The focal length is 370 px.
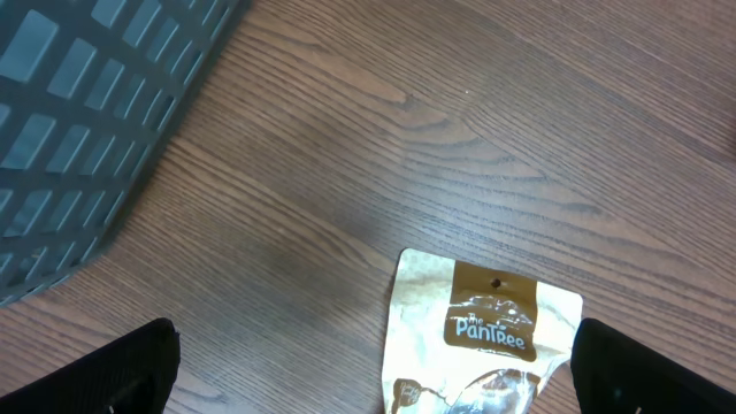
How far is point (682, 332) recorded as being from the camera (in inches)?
12.16

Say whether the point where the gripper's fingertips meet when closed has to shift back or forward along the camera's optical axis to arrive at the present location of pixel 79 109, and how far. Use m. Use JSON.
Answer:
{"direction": "forward", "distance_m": 0.078}

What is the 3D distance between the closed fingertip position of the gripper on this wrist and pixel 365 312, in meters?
0.213

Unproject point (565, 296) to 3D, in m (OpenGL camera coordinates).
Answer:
(0.161, -0.072, -0.304)

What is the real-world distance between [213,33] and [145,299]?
0.211m

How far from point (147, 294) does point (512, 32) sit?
0.367 meters

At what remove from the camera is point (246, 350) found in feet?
0.984

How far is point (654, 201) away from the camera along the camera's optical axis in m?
0.309

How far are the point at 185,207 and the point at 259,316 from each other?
4.18 inches

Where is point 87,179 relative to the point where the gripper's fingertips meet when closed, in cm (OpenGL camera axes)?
(-15.6, 4.9, -11.2)

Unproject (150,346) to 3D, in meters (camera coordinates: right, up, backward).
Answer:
(-0.049, -0.031, -0.083)

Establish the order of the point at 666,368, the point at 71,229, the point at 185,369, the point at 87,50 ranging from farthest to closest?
the point at 185,369 > the point at 71,229 > the point at 87,50 > the point at 666,368

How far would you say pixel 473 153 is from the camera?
306mm

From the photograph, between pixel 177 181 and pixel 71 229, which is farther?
pixel 177 181

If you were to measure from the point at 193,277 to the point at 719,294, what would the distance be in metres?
0.435

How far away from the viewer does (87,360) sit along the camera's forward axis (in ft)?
0.231

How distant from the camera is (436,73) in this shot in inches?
12.04

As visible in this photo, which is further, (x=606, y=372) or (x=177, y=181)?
(x=177, y=181)

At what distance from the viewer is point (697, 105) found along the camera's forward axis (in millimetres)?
311

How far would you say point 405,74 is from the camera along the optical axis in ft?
1.001

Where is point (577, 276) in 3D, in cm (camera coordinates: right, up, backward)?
(17.3, -5.7, -30.7)

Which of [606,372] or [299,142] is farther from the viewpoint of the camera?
[299,142]

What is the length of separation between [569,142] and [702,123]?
0.115 metres

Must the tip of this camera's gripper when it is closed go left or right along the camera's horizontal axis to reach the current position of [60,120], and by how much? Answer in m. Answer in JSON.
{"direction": "left", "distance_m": 0.137}

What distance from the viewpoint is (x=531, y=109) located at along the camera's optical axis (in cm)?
30.7

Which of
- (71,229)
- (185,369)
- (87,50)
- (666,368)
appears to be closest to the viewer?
(666,368)

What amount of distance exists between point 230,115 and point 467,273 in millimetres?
229
